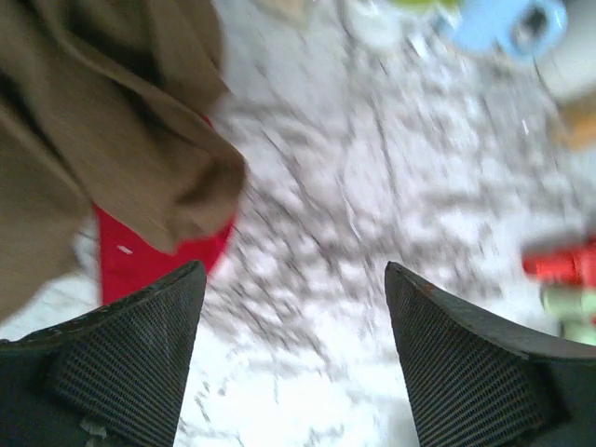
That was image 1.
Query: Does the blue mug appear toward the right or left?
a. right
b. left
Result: a
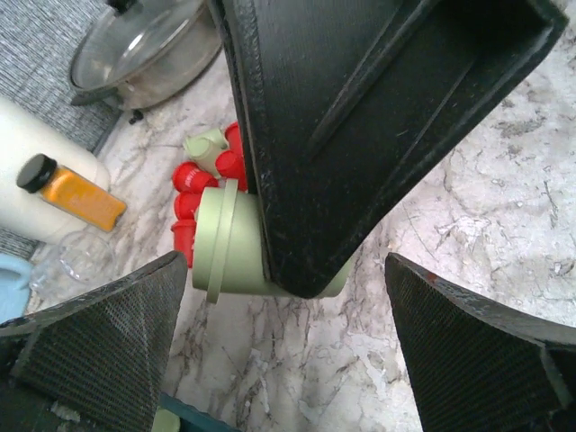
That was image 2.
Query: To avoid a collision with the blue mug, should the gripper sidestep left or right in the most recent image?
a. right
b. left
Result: a
